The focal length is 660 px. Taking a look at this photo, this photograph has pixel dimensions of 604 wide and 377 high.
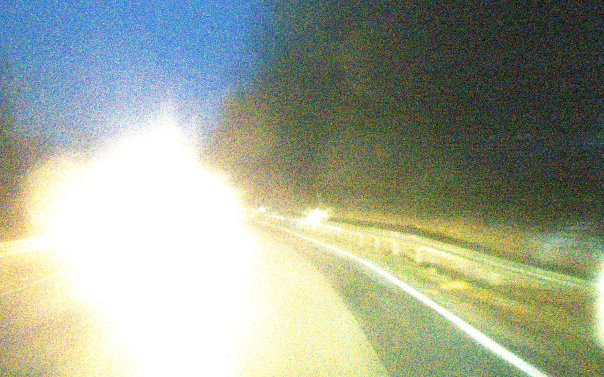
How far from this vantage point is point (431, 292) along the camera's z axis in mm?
11447

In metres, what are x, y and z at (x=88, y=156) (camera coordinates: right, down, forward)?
(-14.38, -2.08, 44.40)

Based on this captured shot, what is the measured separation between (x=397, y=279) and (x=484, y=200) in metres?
7.58

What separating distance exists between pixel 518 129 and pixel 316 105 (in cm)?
2317

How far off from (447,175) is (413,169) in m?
3.58

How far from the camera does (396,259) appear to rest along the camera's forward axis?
57.7 ft

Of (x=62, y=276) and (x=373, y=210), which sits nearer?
(x=62, y=276)

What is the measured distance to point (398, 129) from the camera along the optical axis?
102 ft

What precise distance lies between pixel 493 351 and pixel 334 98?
33.4 m

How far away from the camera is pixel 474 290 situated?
1163cm

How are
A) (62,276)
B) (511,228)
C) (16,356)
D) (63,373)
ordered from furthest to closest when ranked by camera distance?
(511,228)
(62,276)
(16,356)
(63,373)

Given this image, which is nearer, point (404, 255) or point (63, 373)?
point (63, 373)

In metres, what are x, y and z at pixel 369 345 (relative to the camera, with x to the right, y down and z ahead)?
(0.78, 1.72, 7.52)

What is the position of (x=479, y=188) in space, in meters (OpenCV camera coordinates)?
(5.84, 0.01, 21.73)

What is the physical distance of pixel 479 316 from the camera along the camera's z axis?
8.96 meters

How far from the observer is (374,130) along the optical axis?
3548cm

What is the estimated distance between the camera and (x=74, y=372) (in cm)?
634

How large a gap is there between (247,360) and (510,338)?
3.12 meters

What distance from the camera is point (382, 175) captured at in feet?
118

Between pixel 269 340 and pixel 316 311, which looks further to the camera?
pixel 316 311

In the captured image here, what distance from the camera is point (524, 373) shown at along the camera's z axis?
6279 millimetres

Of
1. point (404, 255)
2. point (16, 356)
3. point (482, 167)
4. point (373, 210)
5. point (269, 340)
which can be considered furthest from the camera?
point (373, 210)

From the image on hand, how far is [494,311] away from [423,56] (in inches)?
749
